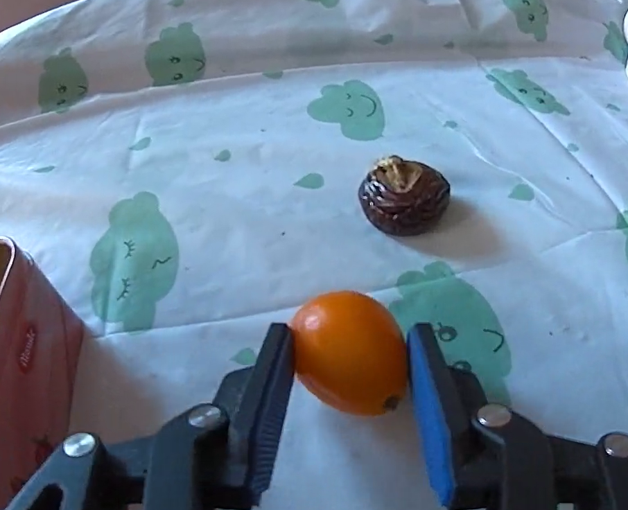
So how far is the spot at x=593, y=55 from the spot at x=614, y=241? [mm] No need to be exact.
247 mm
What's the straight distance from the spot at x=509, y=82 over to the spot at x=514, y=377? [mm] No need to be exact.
216 mm
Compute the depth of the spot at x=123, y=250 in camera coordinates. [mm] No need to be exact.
173 mm
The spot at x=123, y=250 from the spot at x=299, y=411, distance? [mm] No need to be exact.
104 mm
